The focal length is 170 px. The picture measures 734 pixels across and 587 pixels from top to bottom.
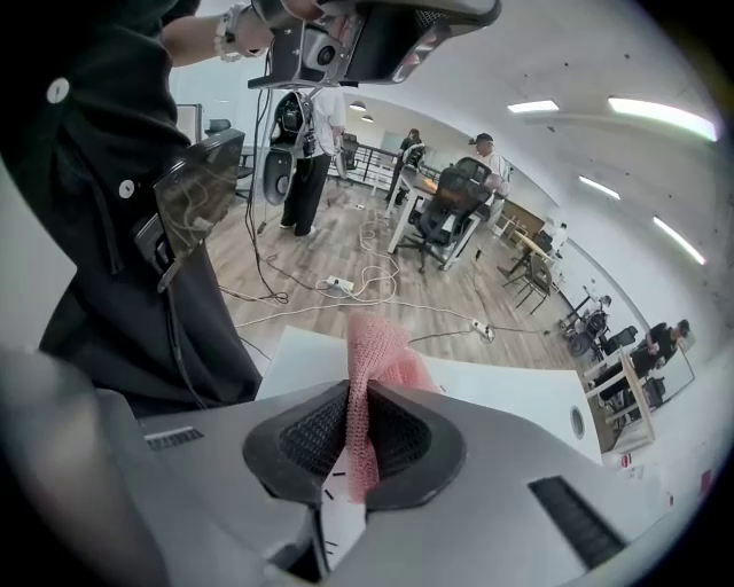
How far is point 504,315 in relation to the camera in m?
1.72

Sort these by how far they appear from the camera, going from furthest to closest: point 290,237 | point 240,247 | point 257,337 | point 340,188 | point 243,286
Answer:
point 340,188, point 290,237, point 240,247, point 243,286, point 257,337

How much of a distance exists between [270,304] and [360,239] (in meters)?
1.31

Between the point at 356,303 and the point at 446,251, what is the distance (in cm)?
167.9

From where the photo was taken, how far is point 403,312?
53.27 inches

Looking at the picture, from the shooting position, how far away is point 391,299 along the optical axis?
141.7cm

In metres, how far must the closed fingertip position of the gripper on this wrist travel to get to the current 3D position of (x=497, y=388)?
0.20

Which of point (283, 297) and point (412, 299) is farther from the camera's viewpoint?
point (412, 299)

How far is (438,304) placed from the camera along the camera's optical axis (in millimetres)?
1537

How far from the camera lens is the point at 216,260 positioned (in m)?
1.20

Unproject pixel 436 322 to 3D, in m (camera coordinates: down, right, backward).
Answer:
(0.228, 0.601, -1.367)

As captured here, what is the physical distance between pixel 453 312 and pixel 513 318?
3.428 ft

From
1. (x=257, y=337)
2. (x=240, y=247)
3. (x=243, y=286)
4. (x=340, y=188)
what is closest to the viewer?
(x=257, y=337)

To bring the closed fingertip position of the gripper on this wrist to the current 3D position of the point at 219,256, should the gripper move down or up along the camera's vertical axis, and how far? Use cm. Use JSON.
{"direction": "up", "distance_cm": 39.3}

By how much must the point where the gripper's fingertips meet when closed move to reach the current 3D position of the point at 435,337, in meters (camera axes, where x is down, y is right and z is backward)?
(0.272, 0.555, -1.150)

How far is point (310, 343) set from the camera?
6.32 inches

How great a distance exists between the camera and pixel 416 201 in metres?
1.57

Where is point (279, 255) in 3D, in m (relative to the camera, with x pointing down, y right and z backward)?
(-0.360, -0.753, -1.452)

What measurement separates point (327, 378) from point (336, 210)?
2.71m

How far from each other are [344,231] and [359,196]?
5.663 feet

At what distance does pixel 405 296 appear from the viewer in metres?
1.49

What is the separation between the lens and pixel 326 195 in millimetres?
2869

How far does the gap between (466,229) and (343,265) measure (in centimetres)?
135.4

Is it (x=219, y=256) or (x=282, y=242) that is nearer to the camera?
(x=219, y=256)

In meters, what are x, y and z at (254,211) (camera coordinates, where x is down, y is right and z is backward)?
(-1.088, -1.419, -1.919)

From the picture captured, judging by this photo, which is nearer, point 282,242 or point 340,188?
point 282,242

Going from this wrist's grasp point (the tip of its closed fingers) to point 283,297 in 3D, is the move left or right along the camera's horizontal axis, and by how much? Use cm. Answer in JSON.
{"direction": "left", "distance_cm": 54.6}
